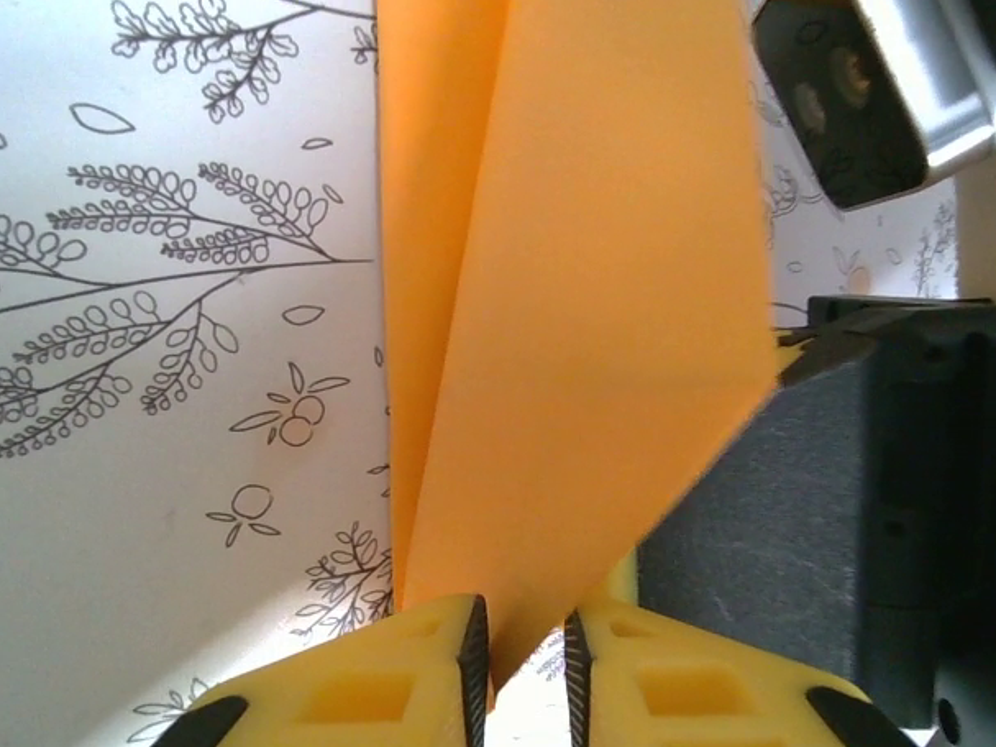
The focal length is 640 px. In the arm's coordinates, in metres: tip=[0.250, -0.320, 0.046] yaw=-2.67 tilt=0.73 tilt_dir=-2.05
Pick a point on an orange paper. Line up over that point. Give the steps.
Orange paper: at (609, 363)
Going straight down, the gripper lands at: (526, 624)
Error right in the image ≈ 0.008 m
Error up in the image ≈ 0.038 m
Image right, in the arm's axes = (cos(yaw), sin(yaw)) = (cos(-2.67), sin(-2.67)) = (-0.891, -0.454)
Image up, in the arm's axes = (-sin(yaw), cos(yaw)) = (0.454, -0.891)
Move = error right × image right + error up × image up = 0.008 × (-0.891, -0.454) + 0.038 × (0.454, -0.891) = (0.010, -0.037) m
New position = tip + move = (0.250, -0.320) + (0.010, -0.037) = (0.260, -0.357) m
Length of the move = √(0.010² + (-0.037)²) = 0.038 m
Lined up before moving (within 0.02 m)? 0.038 ≥ 0.02, so no
